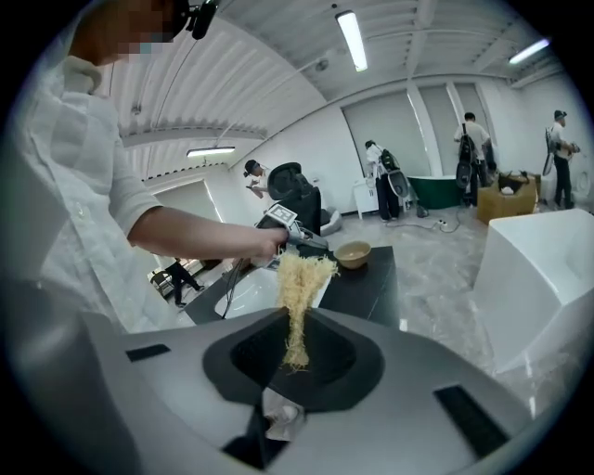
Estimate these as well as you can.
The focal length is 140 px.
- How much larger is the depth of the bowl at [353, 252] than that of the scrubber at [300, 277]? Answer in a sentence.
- The bowl at [353, 252] sits deeper in the scene than the scrubber at [300, 277], by 0.33m.
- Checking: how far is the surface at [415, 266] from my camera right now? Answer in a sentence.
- In this image, the depth of the surface at [415, 266] is roughly 1.17m.
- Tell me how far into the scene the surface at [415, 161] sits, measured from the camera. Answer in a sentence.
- The surface at [415, 161] is at a depth of 2.34m.
